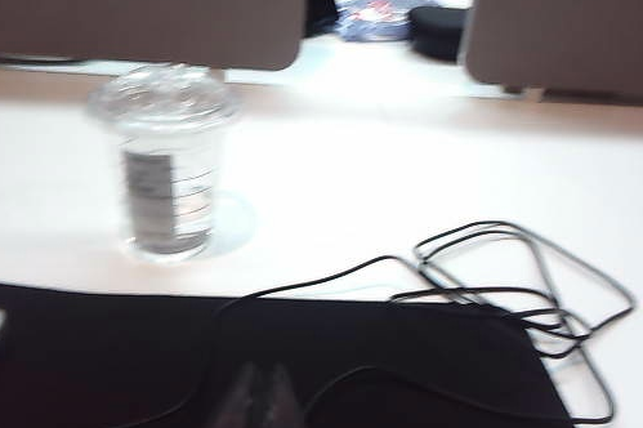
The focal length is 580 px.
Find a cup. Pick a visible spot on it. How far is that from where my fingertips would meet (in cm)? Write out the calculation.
Where the fingertips would meet: pixel (267, 391), depth ≈ 9.6 cm
Cup: pixel (166, 114), depth ≈ 35.2 cm
Forward = object depth - fingertip depth = 35.2 - 9.6 = 25.6 cm
Right of the fingertips ≈ -8.4 cm
Down from the fingertips ≈ -6.7 cm
Total distance = sqrt(forward^2 + right^2 + down^2) = sqrt(25.6^2 + (-8.4)^2 + (-6.7)^2) = 27.8 cm
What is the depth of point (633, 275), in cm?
43.5
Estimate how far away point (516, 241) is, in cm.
46.1
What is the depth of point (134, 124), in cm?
34.1
